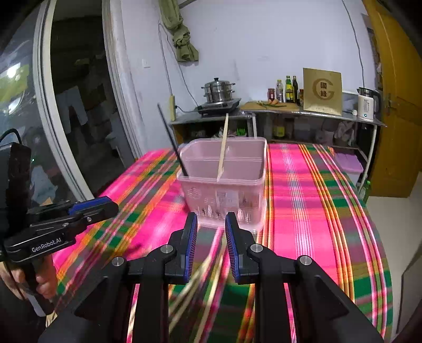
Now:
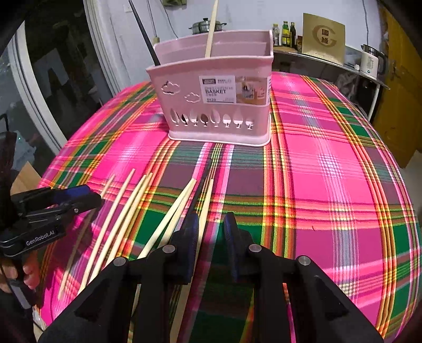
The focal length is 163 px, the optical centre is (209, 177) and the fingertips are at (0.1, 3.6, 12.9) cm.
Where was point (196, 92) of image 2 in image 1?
[212, 198]
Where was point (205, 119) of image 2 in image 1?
[218, 214]
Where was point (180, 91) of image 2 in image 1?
[201, 196]
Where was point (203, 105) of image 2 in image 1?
[217, 206]
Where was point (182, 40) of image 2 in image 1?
[201, 144]
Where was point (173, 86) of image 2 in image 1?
[197, 192]
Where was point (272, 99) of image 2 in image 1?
[270, 183]
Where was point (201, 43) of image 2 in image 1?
[216, 154]
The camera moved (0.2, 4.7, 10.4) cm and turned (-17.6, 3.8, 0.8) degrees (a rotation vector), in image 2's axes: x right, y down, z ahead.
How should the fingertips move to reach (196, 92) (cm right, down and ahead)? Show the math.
In image 1: (212, 198)
Lens distortion: too large to triangulate
Estimated depth ≈ 16.4 cm
Right of the camera ≈ -1.5 cm
Down from the camera ≈ -9.4 cm
Offset = (right, down, depth) − fingertips = (-1.5, -9.4, 16.4) − (0.1, 3.6, 12.9) = (-1.6, -13.0, 3.5) cm
If I closed now, would that point be between the fingertips? no
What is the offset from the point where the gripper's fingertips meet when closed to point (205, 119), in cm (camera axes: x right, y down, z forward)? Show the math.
In image 1: (218, 214)
Lens distortion: too large to triangulate
Estimated depth ≈ 19.1 cm
Right of the camera ≈ -0.5 cm
Down from the camera ≈ -7.1 cm
Offset = (right, down, depth) − fingertips = (-0.5, -7.1, 19.1) − (0.1, 3.6, 12.9) = (-0.6, -10.7, 6.2) cm
If I closed now, would that point be between the fingertips? no
